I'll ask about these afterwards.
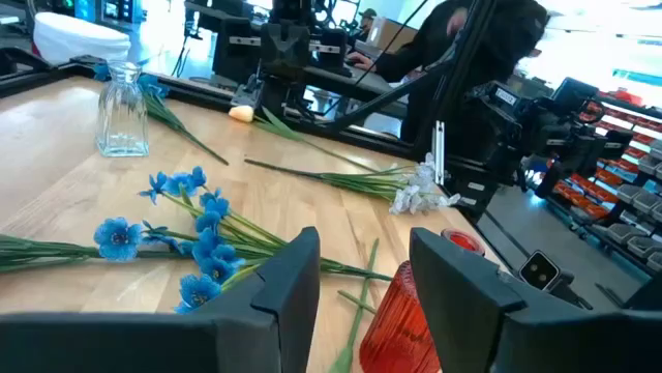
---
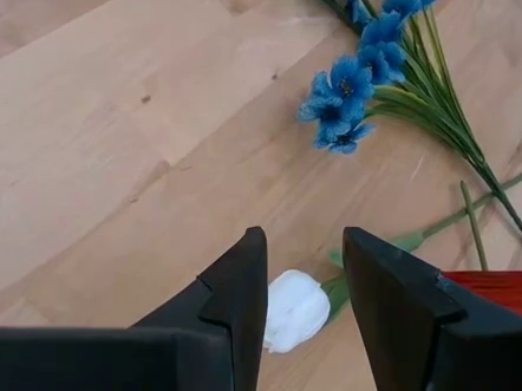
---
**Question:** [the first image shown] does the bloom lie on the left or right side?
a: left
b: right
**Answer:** a

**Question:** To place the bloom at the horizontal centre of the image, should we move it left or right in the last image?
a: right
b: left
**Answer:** b

